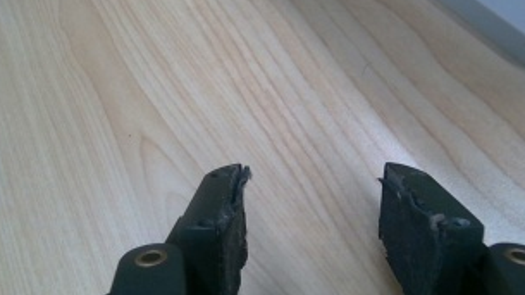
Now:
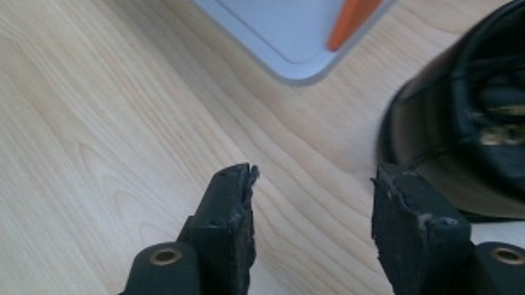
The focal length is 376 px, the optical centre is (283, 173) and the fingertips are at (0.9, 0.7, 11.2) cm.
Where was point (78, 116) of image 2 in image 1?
[147, 94]
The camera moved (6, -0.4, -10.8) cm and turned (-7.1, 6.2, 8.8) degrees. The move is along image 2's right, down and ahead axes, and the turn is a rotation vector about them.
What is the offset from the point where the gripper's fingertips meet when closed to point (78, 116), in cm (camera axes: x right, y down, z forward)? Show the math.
Match in image 1: (147, 94)
Lens distortion: small
Without the rotation = (147, 94) rotated by (7.1, -6.2, -8.8) degrees = (78, 66)
Parallax in y = 66 - 116 = -50 px
Pixels from centre = 66 - 173 = -107 px
Depth = (focal length · move down - pixels from centre · move ahead) / parallax = (376 · (-0.4) - (-107) · (-10.8)) / (-50) = (-150.4 - 1155.6) / (-50) = -1306 / (-50) = 26.1 cm
Right of the camera = (x - centre x) · depth / focal length = (78 - 283) · 26.1 / 376 = -14.2 cm
Down from the camera = (y - centre y) · depth / focal length = (116 - 173) · 26.1 / 376 = -4.0 cm
Offset = (right, down, depth) - fingertips = (-14.2, -4.0, 26.1) - (0.9, 0.7, 11.2) = (-15.1, -4.7, 14.9) cm
Would the fingertips close on that exact spot? no
